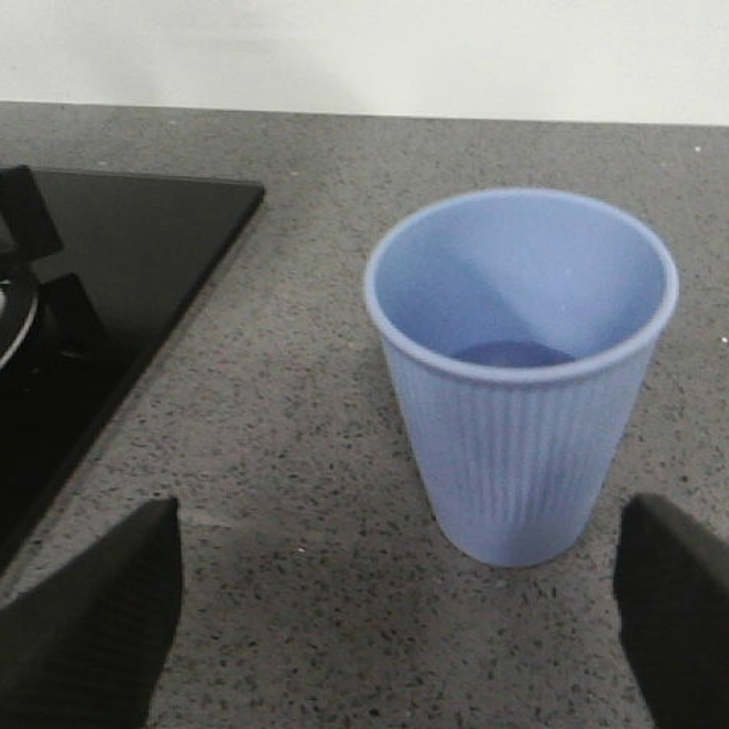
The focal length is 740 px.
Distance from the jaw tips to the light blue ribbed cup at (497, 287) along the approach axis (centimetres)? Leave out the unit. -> 14.1
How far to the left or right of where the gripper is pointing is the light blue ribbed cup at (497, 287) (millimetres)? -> right by 31
